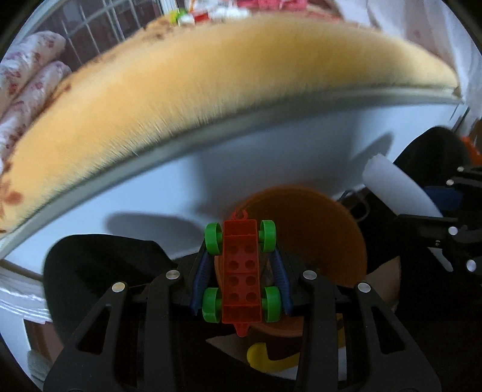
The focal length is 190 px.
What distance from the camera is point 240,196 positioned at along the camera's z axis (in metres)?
0.30

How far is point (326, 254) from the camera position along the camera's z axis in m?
0.36

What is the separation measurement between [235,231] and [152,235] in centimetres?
27.1

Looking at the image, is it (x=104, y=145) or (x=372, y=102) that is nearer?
(x=104, y=145)

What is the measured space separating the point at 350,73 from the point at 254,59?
89mm

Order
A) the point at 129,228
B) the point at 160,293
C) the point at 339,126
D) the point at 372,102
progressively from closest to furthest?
the point at 160,293, the point at 372,102, the point at 339,126, the point at 129,228

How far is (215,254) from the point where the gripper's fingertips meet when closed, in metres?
0.03

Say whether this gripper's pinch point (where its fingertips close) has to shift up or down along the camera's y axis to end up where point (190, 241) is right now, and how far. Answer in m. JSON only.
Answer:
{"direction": "down", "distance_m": 0.064}

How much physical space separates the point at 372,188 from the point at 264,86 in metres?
0.10

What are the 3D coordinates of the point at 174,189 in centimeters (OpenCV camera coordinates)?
(-8.9, -0.9, 23.4)

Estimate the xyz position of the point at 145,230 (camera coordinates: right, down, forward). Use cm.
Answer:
(-17.3, 6.0, 29.5)

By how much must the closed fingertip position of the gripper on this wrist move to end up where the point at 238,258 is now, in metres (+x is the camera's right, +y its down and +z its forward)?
(-0.002, 0.000, -0.031)

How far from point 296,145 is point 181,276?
21.8cm

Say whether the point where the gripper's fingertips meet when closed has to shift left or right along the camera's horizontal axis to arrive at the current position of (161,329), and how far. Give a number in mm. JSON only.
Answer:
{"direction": "left", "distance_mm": 27}

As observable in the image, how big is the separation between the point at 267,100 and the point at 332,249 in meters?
0.32

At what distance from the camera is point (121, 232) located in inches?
10.84

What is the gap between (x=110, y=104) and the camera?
89 millimetres

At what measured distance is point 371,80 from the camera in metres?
0.12

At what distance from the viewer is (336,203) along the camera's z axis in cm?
28.1

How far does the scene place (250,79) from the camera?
10.4 cm

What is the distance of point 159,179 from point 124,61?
142 millimetres

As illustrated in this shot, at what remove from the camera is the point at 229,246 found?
4.09 inches

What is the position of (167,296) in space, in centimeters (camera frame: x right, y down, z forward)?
(-3.0, 4.1, 6.3)

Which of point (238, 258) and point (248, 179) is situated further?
point (248, 179)

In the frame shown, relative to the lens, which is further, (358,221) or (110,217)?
(358,221)

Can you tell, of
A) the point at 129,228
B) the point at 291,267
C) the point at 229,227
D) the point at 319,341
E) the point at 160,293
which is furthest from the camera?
the point at 129,228

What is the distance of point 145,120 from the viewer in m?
0.10
